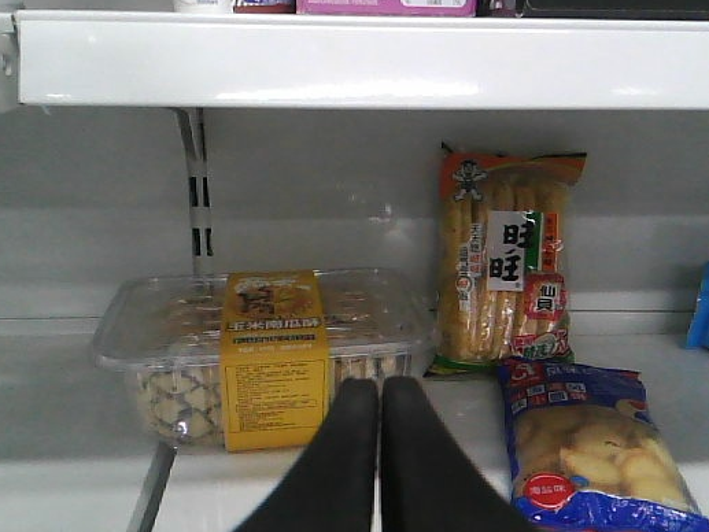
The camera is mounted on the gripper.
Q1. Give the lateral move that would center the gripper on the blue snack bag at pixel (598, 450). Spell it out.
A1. One hundred forty-seven millimetres right

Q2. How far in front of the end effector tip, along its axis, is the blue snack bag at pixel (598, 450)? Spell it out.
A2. Two hundred sixty-nine millimetres

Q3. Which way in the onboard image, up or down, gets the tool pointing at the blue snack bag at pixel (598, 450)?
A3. Down

